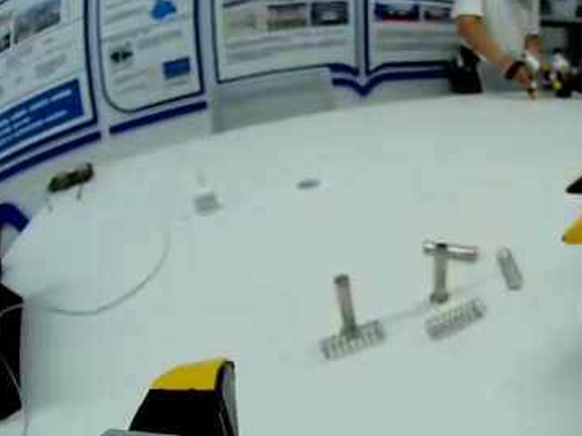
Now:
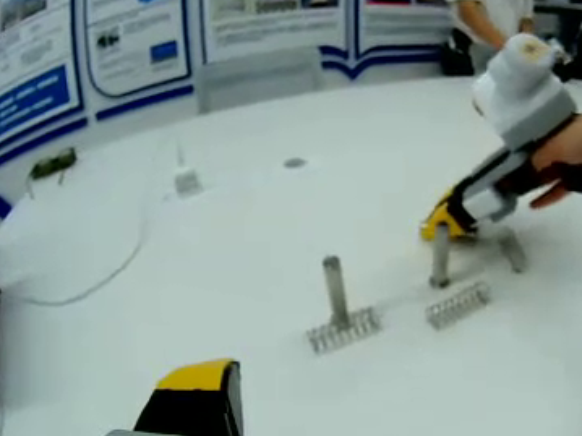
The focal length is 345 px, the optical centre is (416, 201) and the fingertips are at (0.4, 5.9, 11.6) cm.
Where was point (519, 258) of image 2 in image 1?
[515, 275]
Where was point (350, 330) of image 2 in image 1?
[358, 340]
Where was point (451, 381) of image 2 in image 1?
[448, 385]
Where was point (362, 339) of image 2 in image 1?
[368, 348]
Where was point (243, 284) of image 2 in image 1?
[260, 298]
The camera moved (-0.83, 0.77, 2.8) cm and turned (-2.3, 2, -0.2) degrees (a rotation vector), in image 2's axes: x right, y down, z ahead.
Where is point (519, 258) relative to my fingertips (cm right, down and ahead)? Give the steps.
Same point in image 1: (515, 275)
Lens distortion: small
With the camera's turn undone = (515, 275) rotated by (2.3, -2, 0.2) degrees = (501, 260)
Shift in x = 501 - 519 = -18 px
Pixels from centre = 501 - 416 = 85 px
Depth = (focal length * move right - pixels from centre * move ahead) / shift = (345 * (-0.83) - 85 * 2.8) / (-18) = (-286.35 - 238) / (-18) = -524.35 / (-18) = 29.1 cm
Right of the camera ≈ 9.1 cm
Down from the camera ≈ 5.0 cm
Offset = (right, down, depth) - fingertips = (9.1, 5.0, 29.1) - (0.4, 5.9, 11.6) = (8.7, -0.9, 17.5) cm
Would closing now pinch that exact spot? no
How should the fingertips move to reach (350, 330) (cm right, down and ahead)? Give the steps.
Same point in image 1: (358, 340)
Lens distortion: small
With the camera's turn undone = (358, 340) rotated by (2.3, -2, 0.2) degrees = (346, 325)
Shift in y = 325 - 330 = -5 px, too small to triangulate
Depth by eye ≈ 23.2 cm
Right of the camera ≈ -4.7 cm
Down from the camera ≈ 9.3 cm
Offset = (right, down, depth) - fingertips = (-4.7, 9.3, 23.2) - (0.4, 5.9, 11.6) = (-5.1, 3.4, 11.6) cm
Would closing now pinch that exact spot? no
